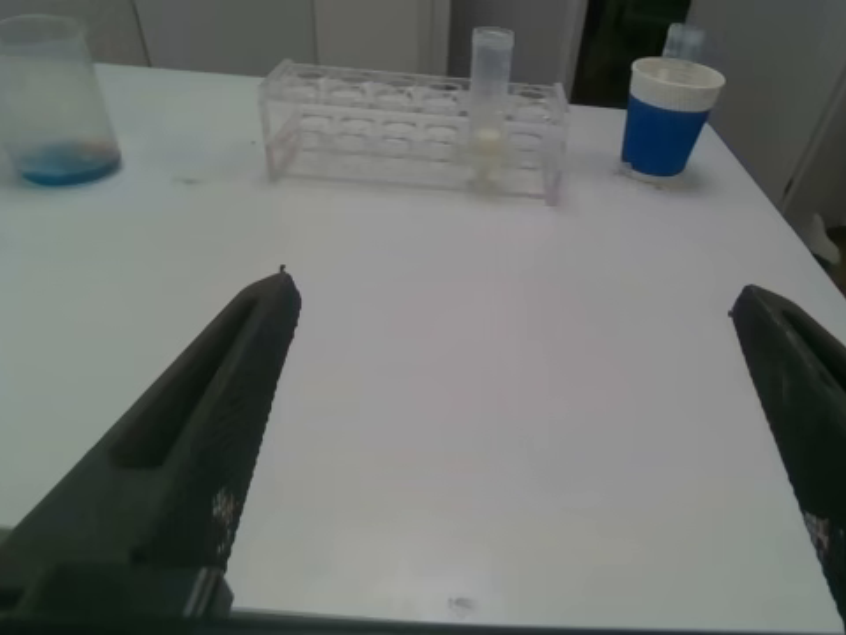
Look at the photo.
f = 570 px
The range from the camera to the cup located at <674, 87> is 45.4 centimetres.
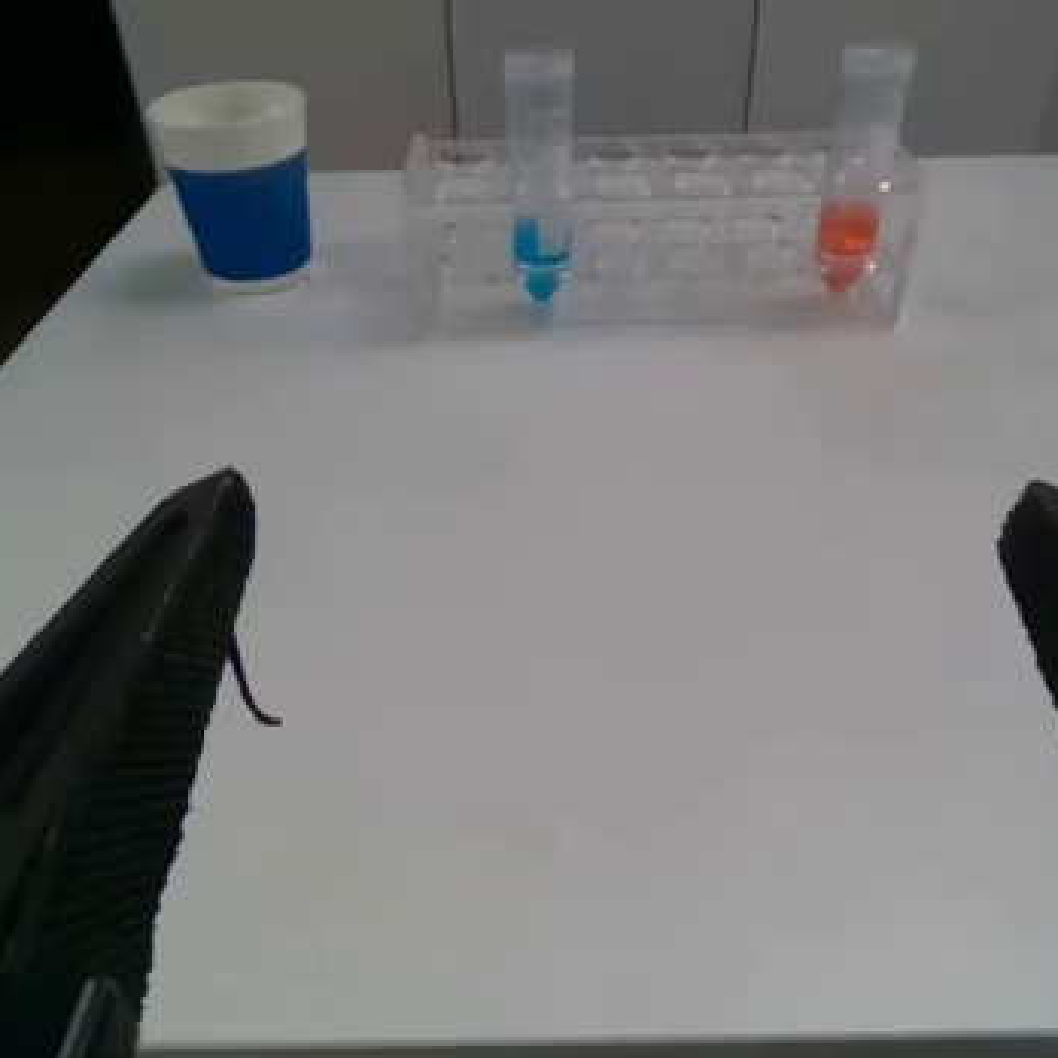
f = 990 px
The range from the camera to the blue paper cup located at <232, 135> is 46.8 centimetres.
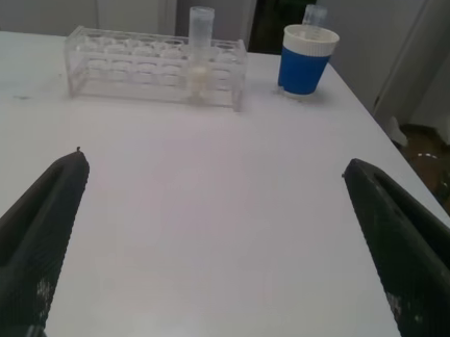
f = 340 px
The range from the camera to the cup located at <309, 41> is 45.3 centimetres.
